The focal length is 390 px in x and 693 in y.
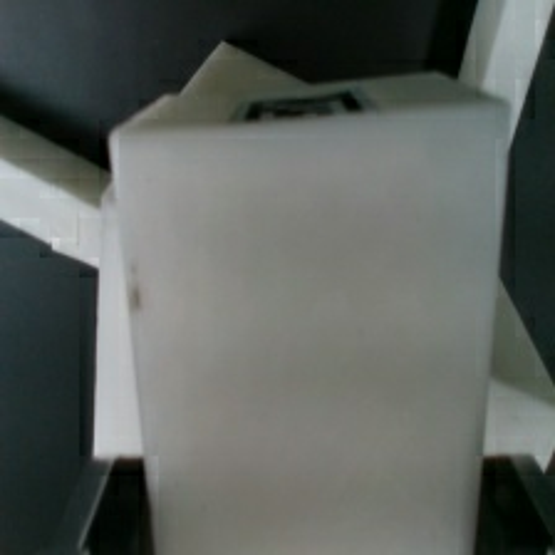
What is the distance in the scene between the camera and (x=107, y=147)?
23.3 cm

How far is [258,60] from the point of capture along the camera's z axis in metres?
0.213

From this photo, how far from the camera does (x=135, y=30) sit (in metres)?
0.216

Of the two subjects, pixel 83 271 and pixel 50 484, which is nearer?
pixel 83 271

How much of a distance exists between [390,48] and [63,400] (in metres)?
0.254

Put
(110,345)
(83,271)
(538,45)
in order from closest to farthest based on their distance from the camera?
(110,345) → (538,45) → (83,271)

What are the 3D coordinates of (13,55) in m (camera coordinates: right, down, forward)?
(-0.153, -0.070, 0.223)

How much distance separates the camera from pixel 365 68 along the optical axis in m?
0.212

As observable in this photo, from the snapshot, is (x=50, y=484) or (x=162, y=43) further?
(x=50, y=484)

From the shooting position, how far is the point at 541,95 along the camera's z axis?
0.685ft

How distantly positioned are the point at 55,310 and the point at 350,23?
21.4 cm

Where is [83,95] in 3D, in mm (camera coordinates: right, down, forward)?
(-114, -58, 226)

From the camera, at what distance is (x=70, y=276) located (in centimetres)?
25.5

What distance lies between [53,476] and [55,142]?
151 mm

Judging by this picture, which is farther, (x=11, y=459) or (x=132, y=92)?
(x=11, y=459)

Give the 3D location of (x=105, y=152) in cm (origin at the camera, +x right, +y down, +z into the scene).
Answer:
(-10.5, -4.1, 23.4)

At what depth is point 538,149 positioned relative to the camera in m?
0.215

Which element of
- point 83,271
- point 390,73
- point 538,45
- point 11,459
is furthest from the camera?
point 11,459

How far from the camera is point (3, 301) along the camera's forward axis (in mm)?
263

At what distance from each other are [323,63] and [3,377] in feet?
0.832

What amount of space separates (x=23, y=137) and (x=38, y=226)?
34 millimetres

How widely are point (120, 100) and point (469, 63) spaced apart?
7.47 inches

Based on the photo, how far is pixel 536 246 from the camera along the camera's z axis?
9.00 inches
